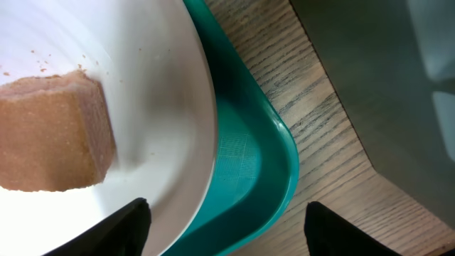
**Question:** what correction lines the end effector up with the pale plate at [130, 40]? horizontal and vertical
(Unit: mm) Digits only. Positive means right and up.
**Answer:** (-36, 64)

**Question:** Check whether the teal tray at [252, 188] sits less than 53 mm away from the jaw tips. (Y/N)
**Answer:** Y

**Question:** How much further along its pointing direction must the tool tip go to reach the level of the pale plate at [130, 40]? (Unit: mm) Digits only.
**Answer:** 22

